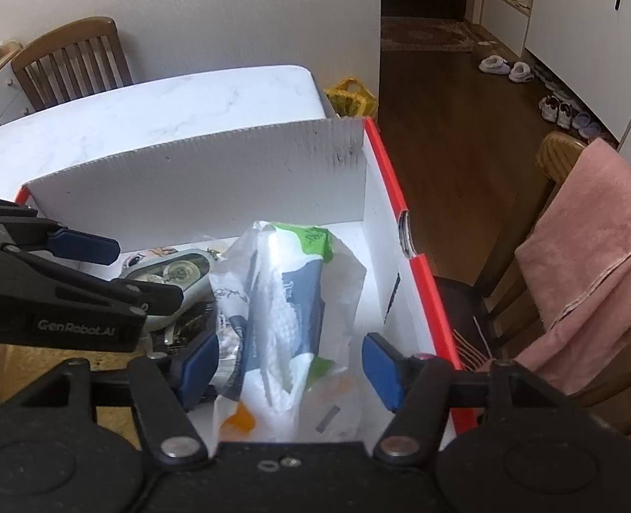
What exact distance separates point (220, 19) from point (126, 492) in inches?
49.95

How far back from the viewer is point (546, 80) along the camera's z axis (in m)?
1.759

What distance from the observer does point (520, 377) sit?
79mm

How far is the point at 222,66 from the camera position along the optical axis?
3.716ft

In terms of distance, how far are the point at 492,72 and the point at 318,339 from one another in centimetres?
237.4

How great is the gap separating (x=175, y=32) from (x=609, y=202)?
4.057 feet

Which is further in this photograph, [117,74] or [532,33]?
[532,33]

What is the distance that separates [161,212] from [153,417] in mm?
255

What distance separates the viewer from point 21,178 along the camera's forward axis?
40.6 centimetres

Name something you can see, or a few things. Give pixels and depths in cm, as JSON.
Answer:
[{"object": "dispenser", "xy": [180, 271], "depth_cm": 25.0}, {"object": "pink towel", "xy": [600, 251], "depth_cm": 31.2}]

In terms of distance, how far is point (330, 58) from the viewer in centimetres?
116.7

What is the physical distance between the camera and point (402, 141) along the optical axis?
1520mm

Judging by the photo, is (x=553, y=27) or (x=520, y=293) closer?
(x=520, y=293)

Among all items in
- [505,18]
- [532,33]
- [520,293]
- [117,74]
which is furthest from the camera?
[505,18]

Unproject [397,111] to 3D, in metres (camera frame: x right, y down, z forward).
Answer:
(0.398, -0.690, 1.658)

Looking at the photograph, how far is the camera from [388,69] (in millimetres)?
1917

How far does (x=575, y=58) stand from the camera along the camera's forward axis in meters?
1.383

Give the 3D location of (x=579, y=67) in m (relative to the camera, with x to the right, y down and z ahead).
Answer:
(1.384, -0.959, 1.375)
